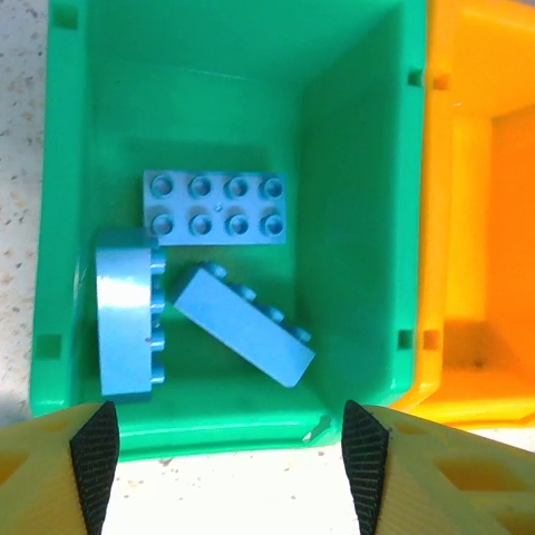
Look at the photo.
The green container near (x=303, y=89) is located 171 millimetres from the end effector's fingertips.
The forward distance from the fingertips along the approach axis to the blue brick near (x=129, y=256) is 67 millimetres.
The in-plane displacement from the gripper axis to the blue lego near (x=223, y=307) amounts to 3 millimetres to the left and 21 millimetres down.
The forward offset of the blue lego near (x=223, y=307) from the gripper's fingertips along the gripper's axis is 81 millimetres.
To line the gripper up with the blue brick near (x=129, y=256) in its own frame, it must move 8 millimetres up.
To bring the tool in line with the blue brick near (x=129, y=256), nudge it left.
